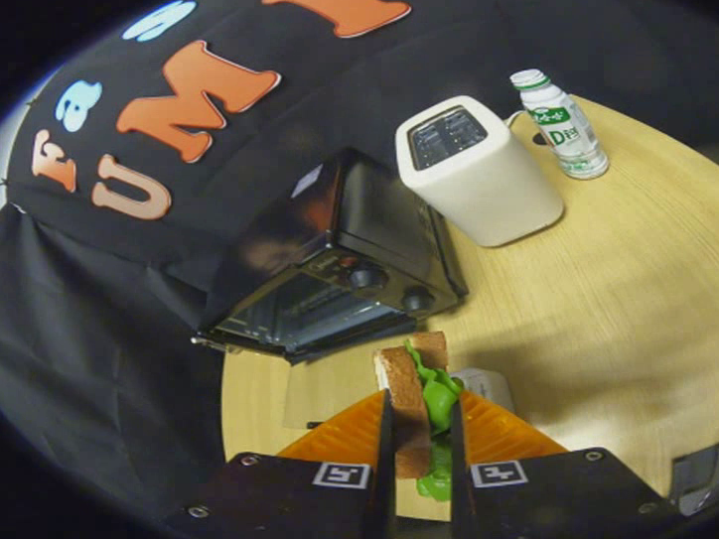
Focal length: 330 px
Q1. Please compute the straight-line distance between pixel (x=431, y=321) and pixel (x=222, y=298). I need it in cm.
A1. Roughly 27.7 centimetres.

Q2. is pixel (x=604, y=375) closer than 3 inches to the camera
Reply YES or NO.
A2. NO

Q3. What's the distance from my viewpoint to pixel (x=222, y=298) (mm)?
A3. Estimated at 414 millimetres.

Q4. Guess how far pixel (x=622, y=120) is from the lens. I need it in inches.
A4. The camera is 11.4 inches from pixel (x=622, y=120).

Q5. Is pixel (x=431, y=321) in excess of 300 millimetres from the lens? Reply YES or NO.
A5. YES

